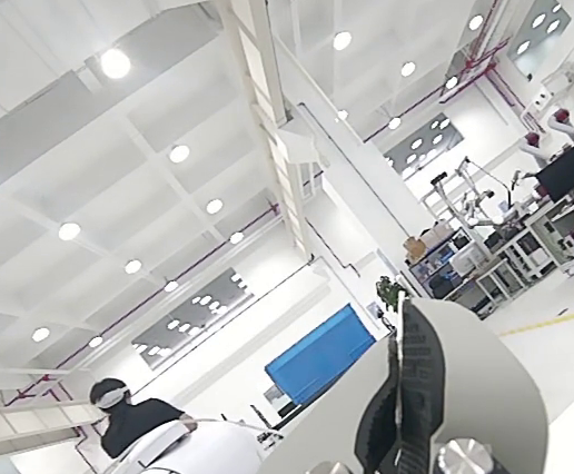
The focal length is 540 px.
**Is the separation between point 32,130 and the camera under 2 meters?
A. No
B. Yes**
A.

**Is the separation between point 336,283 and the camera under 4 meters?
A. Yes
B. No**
B.

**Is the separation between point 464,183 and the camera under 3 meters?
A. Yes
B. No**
B.

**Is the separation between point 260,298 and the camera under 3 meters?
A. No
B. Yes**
A.

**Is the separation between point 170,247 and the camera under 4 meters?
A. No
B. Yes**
A.

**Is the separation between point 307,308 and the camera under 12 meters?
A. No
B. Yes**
B.

